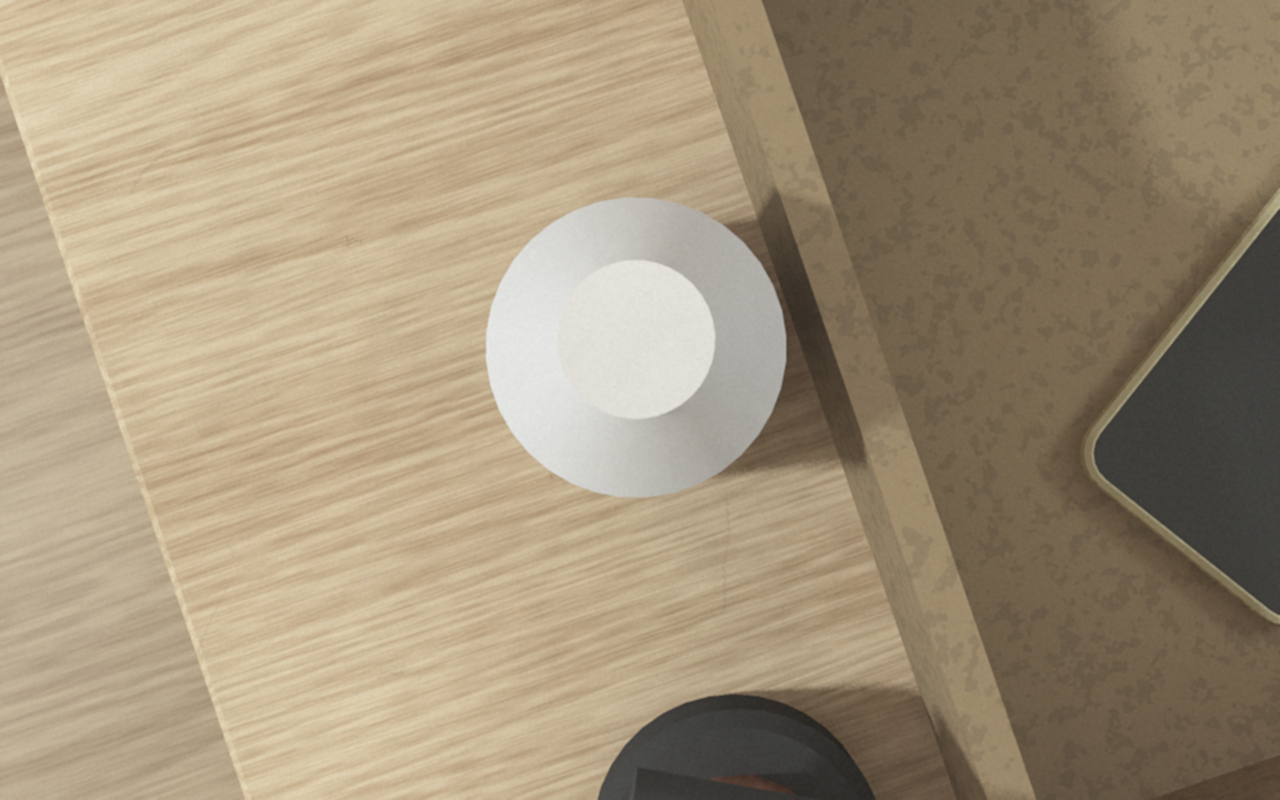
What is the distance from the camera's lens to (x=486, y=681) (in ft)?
1.734

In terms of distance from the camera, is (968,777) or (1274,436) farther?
(1274,436)

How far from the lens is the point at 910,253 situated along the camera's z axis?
0.527 m

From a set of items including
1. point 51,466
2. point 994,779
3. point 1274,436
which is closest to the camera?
point 994,779

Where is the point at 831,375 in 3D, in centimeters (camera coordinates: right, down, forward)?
(4.4, -0.6, 47.7)

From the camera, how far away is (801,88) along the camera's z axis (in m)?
0.527

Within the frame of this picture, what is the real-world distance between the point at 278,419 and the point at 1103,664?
0.219 m

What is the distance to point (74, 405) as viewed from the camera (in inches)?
44.68

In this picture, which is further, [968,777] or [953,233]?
[953,233]

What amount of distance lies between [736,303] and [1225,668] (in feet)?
0.620

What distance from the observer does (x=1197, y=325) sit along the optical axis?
1.700 feet

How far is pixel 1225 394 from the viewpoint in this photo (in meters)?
0.518

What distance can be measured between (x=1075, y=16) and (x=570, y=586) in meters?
0.194

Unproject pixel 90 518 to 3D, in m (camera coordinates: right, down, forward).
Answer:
(-0.301, 0.065, 1.134)

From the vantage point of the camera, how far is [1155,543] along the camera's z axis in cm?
52.6

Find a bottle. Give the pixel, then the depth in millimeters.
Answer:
(636, 347), 391 millimeters

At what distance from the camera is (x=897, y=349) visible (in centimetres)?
52.6
